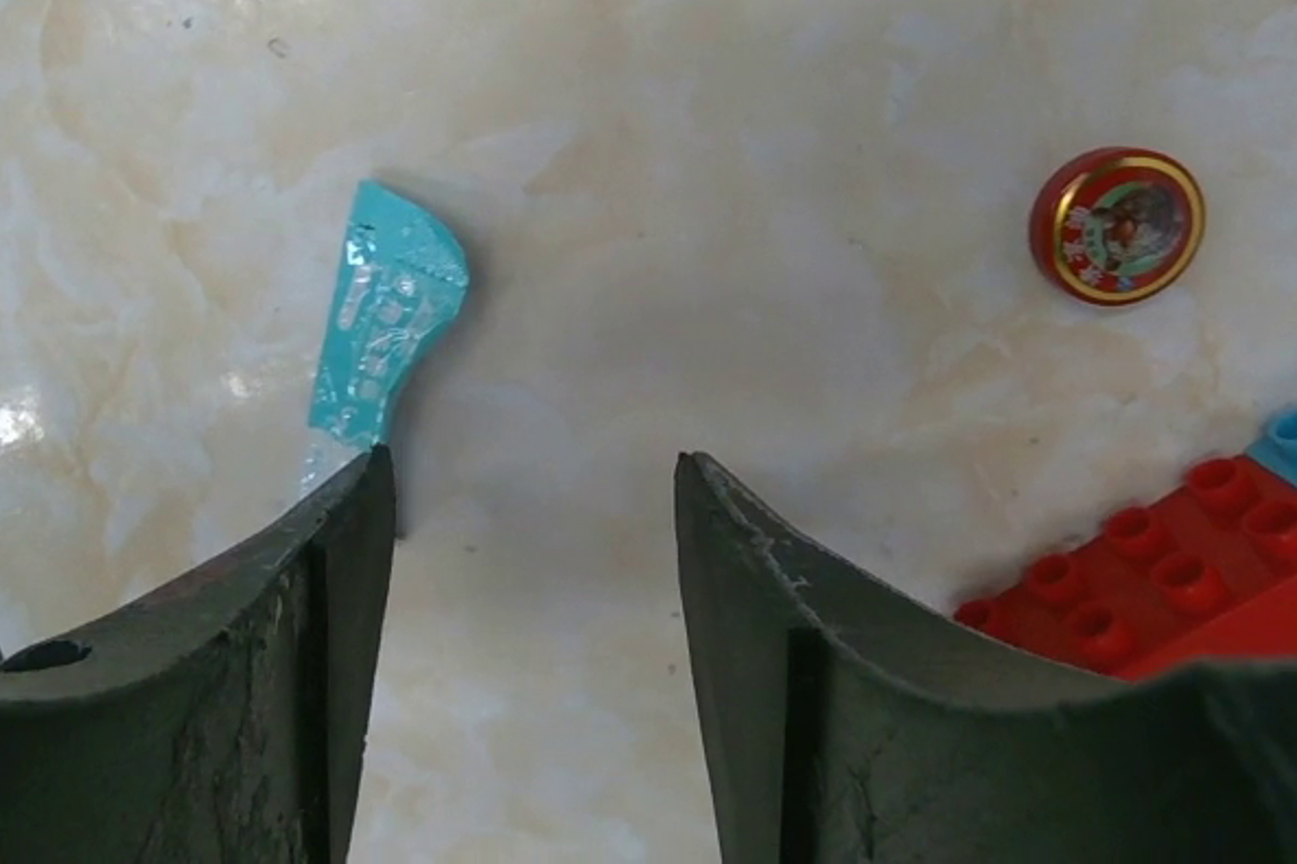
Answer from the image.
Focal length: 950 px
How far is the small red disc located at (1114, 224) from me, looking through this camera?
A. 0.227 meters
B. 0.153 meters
B.

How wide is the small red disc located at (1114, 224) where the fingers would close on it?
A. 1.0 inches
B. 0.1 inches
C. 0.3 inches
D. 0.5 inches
A.

